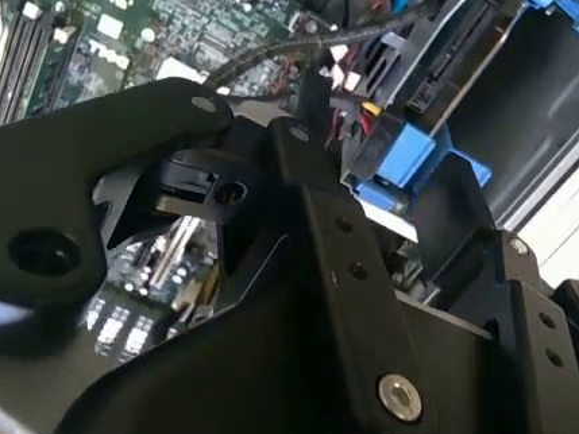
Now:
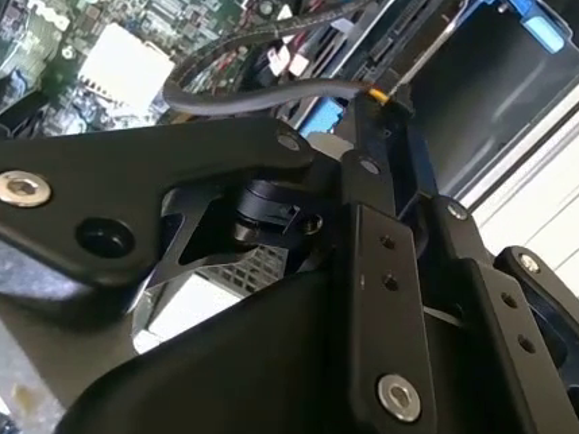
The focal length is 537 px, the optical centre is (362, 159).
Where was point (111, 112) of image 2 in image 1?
hidden
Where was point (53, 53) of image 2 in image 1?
[117, 91]
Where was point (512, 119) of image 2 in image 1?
[568, 116]
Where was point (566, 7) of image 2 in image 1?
out of view
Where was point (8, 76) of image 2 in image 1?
hidden
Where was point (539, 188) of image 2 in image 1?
out of view
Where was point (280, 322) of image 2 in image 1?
on the gripper
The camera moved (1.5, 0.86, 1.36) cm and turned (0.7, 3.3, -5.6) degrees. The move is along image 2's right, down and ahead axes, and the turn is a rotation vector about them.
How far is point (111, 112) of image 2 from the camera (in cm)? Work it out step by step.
In image 1: hidden, so can't triangulate
Depth ~ 34.7 cm
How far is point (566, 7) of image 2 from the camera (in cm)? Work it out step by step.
In image 1: out of view, so can't triangulate
Depth ~ 18.8 cm
